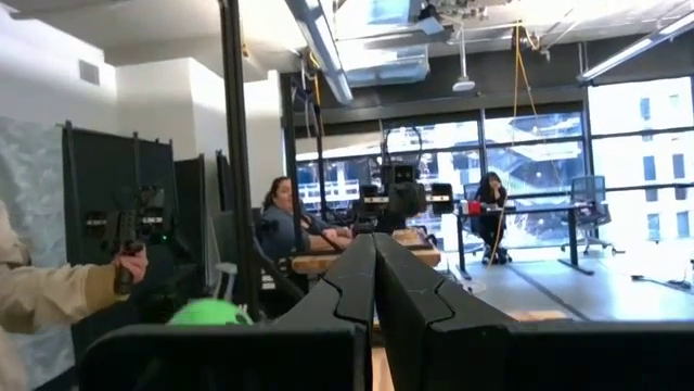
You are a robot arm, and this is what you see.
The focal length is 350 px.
Question: Point (428, 292) and point (451, 22): which of them is farther from the lens?
Answer: point (451, 22)

Question: Point (129, 85) and point (72, 138): which of them is farther from the lens?
Answer: point (129, 85)

Question: Point (329, 264) and point (21, 42): which of them is farther from the lens?
Answer: point (21, 42)

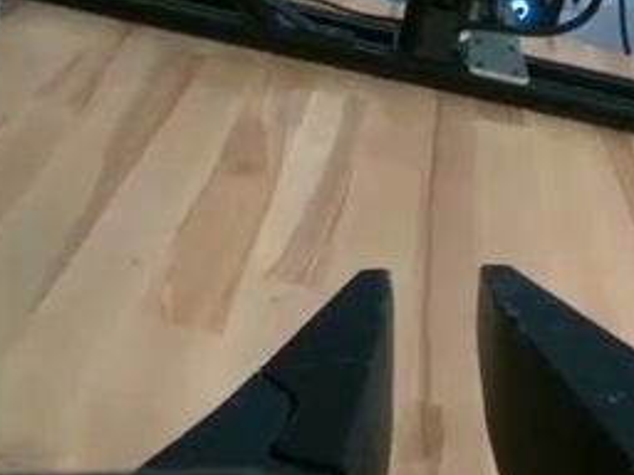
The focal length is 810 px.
Question: Point (132, 169) and point (330, 63): which of them is farther from the lens?
Answer: point (330, 63)

Question: Point (194, 226) and point (583, 394): which of them is farther from the lens?
Answer: point (194, 226)

Question: Point (167, 372) and point (298, 30): which of them is farther from the lens?
Answer: point (298, 30)

